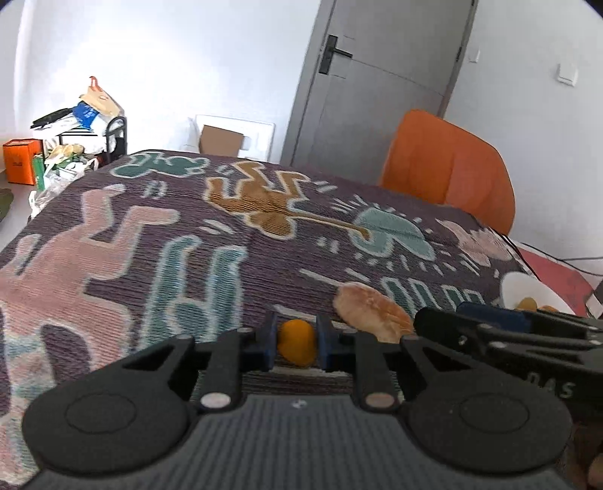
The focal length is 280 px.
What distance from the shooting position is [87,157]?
1.176 meters

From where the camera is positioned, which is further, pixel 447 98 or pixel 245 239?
pixel 447 98

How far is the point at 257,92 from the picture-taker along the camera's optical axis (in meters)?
1.346

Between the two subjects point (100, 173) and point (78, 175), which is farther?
point (78, 175)

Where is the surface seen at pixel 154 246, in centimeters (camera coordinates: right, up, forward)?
(-12.1, 0.5, 21.4)

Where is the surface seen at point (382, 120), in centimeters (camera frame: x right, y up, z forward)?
(48.6, 77.0, 145.5)

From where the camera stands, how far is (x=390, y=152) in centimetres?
59.1

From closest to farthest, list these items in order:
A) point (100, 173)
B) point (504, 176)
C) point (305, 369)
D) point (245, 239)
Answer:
point (305, 369) < point (245, 239) < point (100, 173) < point (504, 176)

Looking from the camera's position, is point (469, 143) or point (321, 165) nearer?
point (469, 143)

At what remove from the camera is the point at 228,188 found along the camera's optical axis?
31.6 cm

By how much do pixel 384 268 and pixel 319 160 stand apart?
1.447m

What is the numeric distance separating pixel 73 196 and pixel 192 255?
7.26 inches

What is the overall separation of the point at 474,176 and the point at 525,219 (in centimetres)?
41.3

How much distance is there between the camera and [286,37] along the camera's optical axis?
1.160m

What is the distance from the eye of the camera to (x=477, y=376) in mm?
61

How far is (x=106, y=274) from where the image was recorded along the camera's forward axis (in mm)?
176

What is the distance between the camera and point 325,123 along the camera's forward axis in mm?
1465

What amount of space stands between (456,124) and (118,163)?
5.319ft

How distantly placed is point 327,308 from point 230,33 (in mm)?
1562

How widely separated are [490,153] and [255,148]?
1.221 metres

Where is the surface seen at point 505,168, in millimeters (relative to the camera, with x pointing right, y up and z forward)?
(632, 256, 659)

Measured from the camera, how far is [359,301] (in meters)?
0.206

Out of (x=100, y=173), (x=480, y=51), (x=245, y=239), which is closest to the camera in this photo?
(x=245, y=239)
